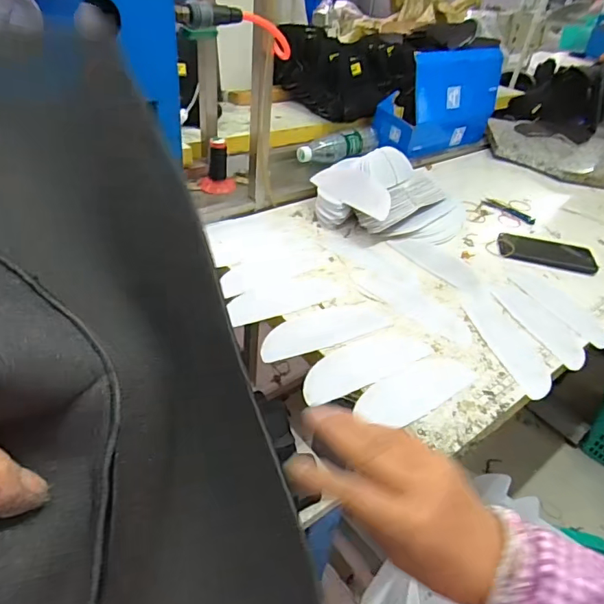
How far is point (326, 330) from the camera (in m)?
0.66
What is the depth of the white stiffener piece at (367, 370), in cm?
62.2
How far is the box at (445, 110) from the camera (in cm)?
121.2
